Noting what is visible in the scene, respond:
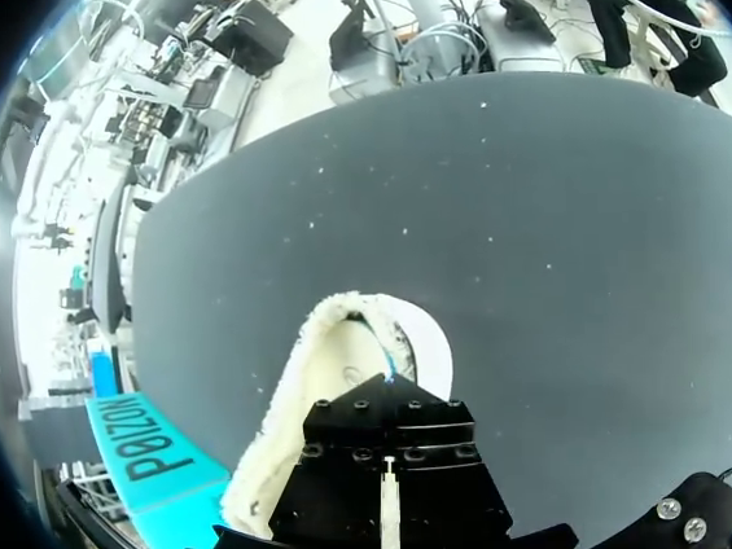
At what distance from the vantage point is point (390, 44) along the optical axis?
0.646 meters

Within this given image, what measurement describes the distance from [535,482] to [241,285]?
0.898 feet

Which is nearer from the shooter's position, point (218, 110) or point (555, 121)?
point (555, 121)

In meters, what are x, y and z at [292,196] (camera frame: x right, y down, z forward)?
(-0.060, -0.063, 0.209)

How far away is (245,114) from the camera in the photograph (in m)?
1.526

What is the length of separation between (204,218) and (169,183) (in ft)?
8.283

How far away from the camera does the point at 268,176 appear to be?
22.7 cm

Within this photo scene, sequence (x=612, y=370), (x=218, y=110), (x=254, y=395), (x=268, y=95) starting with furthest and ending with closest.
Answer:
1. (x=268, y=95)
2. (x=218, y=110)
3. (x=254, y=395)
4. (x=612, y=370)

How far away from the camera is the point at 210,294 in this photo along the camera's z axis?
0.257 meters

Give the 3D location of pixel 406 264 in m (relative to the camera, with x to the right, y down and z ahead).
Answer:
(0.024, -0.006, 0.160)

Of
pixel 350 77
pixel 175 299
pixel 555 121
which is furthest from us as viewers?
pixel 350 77

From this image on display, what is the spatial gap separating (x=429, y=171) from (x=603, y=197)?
0.108m

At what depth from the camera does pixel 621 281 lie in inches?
3.92

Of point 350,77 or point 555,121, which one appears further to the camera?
point 350,77

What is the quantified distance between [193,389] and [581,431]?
1.268 feet

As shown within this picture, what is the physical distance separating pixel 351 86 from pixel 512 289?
34.91 inches

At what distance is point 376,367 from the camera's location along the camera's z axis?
0.118m

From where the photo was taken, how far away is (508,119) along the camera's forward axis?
13.5 cm

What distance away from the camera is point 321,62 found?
4.137ft

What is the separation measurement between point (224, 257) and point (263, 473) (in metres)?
0.208

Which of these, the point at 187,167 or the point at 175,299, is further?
the point at 187,167

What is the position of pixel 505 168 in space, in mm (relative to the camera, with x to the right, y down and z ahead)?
(80, -62, 135)

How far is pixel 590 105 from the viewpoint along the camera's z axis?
0.352 feet
